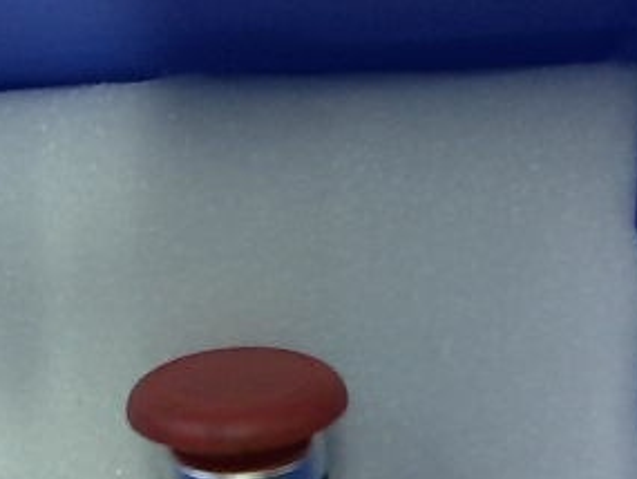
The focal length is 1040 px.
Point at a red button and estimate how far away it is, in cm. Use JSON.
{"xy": [235, 410], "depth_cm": 16.9}
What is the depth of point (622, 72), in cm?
19.5
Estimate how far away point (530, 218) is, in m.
0.199
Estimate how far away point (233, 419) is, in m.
0.167
